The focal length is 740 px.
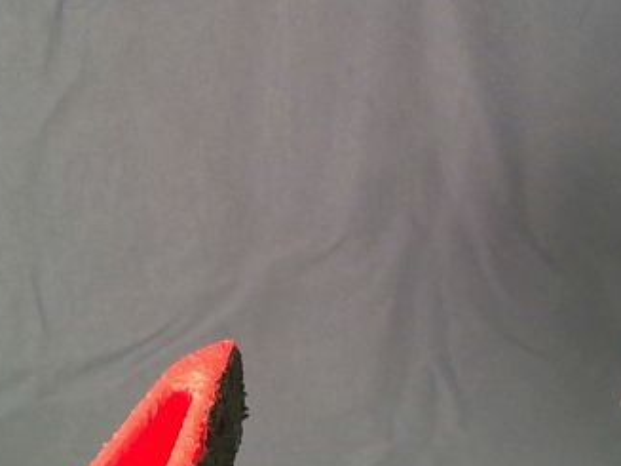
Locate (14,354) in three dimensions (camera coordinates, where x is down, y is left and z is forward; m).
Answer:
(0.049, 0.120, 0.311)

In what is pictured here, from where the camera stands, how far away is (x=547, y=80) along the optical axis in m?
0.26

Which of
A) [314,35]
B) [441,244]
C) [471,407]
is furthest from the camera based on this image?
[471,407]

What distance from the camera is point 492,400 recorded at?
304mm

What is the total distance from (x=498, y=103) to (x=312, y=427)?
15.4 centimetres

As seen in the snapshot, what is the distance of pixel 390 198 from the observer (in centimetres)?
27.9

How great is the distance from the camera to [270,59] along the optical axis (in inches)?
10.42

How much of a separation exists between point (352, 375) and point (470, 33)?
14.4 centimetres

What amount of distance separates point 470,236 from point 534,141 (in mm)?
44

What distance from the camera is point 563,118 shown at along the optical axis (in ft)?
0.86

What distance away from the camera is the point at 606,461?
1.016ft

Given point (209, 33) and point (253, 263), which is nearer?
point (209, 33)

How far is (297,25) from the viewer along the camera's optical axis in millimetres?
260

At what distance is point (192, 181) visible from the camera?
28.2cm

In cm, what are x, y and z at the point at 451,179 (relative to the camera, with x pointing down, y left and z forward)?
(-2.0, -5.4, 27.5)

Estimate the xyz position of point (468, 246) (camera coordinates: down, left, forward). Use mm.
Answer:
(5, -62, 283)

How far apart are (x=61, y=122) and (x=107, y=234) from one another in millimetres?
46

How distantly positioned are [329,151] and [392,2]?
0.192 ft

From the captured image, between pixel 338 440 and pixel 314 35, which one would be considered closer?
pixel 314 35

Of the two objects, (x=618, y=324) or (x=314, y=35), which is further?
(x=618, y=324)

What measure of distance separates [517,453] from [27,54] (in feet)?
0.83

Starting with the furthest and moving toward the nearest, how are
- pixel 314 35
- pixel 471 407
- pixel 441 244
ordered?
pixel 471 407 > pixel 441 244 > pixel 314 35

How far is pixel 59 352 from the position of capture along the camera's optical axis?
31.0 cm
